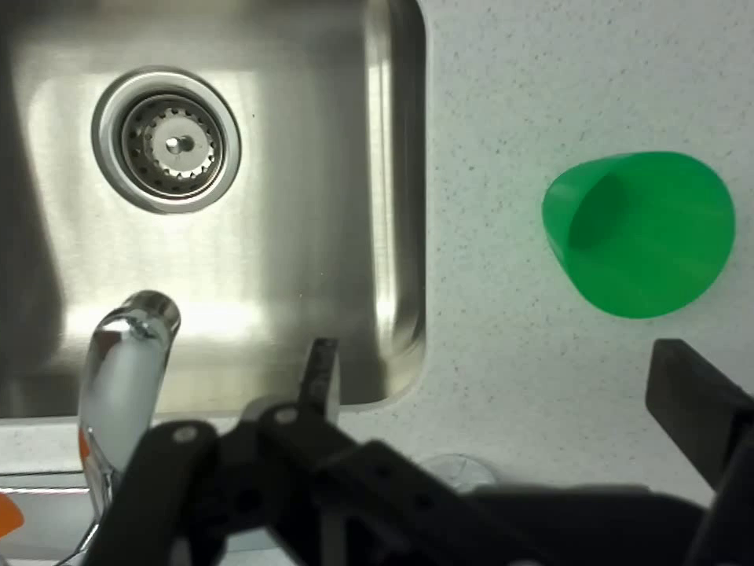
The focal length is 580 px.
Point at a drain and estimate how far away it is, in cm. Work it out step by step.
Position in the image: (166, 142)
Endpoints: (93, 140), (239, 140)
Size in the image = 239 - 93 = 146 px
Real size ≈ 11.8 cm
Depth = focal length · real size / size in the image = 580 · 11.8 / 146 = 46.9 cm
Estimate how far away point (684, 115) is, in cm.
32.3
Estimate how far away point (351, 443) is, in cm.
10.1
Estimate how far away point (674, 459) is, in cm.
38.4
